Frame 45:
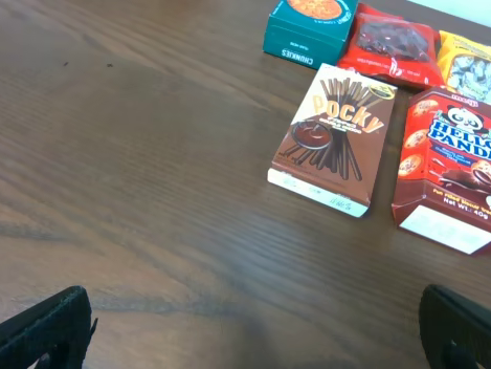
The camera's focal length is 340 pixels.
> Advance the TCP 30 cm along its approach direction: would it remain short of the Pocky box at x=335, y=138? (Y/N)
N
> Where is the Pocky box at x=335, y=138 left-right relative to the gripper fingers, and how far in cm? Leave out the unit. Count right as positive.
6.5
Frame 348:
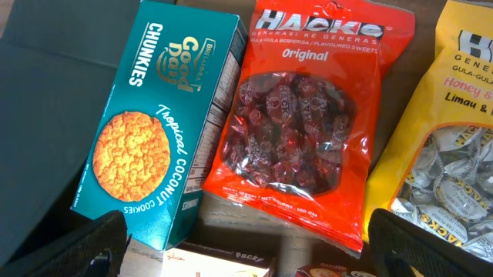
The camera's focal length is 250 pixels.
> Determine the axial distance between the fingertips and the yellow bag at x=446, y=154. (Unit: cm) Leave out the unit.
5.0
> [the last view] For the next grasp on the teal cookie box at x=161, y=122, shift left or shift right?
left
